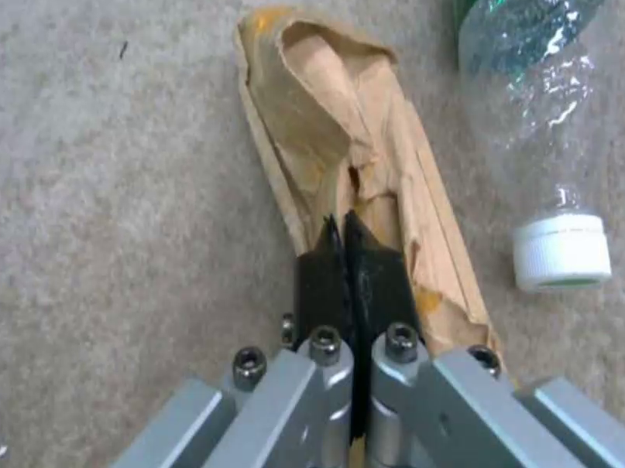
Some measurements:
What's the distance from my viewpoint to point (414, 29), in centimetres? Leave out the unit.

21.4

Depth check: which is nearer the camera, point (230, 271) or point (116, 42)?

point (230, 271)

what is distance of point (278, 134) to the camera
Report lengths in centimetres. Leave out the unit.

15.6

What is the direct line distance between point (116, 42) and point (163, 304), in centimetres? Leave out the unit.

12.1

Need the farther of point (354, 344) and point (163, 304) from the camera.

point (163, 304)

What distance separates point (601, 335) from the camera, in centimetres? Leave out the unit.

16.5

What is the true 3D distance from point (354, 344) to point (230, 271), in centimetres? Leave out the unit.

9.0

